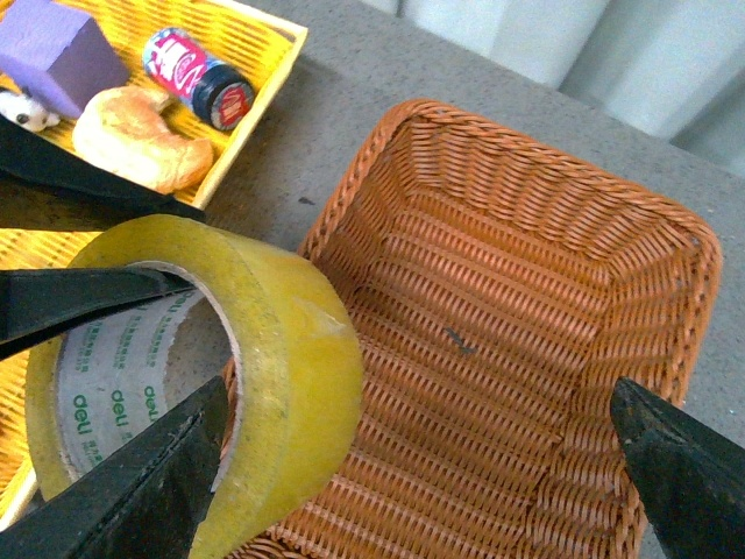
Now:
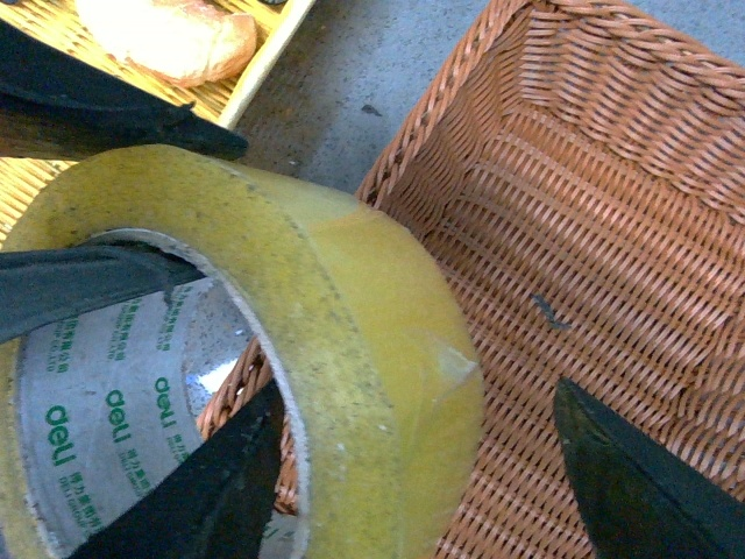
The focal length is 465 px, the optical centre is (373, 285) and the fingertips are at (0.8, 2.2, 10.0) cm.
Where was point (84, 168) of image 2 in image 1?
[109, 233]
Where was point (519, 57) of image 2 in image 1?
[410, 154]
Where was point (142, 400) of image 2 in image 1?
[135, 399]
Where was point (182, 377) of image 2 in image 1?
[163, 388]
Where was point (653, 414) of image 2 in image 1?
[552, 413]
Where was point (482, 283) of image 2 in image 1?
[403, 323]
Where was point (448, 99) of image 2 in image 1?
[356, 187]
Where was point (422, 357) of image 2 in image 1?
[305, 313]
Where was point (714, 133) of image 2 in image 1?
[555, 195]
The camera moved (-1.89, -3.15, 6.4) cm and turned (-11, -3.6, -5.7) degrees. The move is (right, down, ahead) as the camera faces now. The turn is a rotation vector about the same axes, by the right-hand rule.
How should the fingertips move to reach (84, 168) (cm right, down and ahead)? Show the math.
Match in image 1: (109, 233)
Lens distortion: small
Without the rotation = (109, 233) rotated by (11, 3.6, 5.7) degrees = (146, 118)
Disparity in x = 146 − 84 = 62 px
Pixels from centre = 146 − 373 = -227 px
Depth = (focal length × move right − pixels from centre × move ahead) / disparity = (465 × (-1.89) − (-227) × 6.4) / 62 = (-878.85 − (-1452.8)) / 62 = 573.95 / 62 = 9.3 cm
Right of the camera = (x − centre x) × depth / focal length = (84 − 373) × 9.3 / 465 = -5.8 cm
Down from the camera = (y − centre y) × depth / focal length = (168 − 285) × 9.3 / 465 = -2.3 cm
Offset = (right, down, depth) − fingertips = (-5.8, -2.3, 9.3) − (0.8, 2.2, 10.0) = (-6.6, -4.5, -0.7) cm
Between the fingers? no
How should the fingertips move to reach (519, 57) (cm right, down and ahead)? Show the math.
Match in image 1: (410, 154)
Lens distortion: small
Without the rotation = (410, 154) rotated by (11, 3.6, 5.7) degrees = (462, 56)
Disparity in x = 462 − 519 = -57 px
Pixels from centre = 462 − 373 = 89 px
Depth = (focal length × move right − pixels from centre × move ahead) / disparity = (465 × (-1.89) − 89 × 6.4) / (-57) = (-878.85 − 569.6) / (-57) = -1448.45 / (-57) = 25.4 cm
Right of the camera ≈ 8.1 cm
Down from the camera ≈ -12.6 cm
Offset = (right, down, depth) − fingertips = (8.1, -12.6, 25.4) − (0.8, 2.2, 10.0) = (7.3, -14.8, 15.4) cm
Between the fingers? no
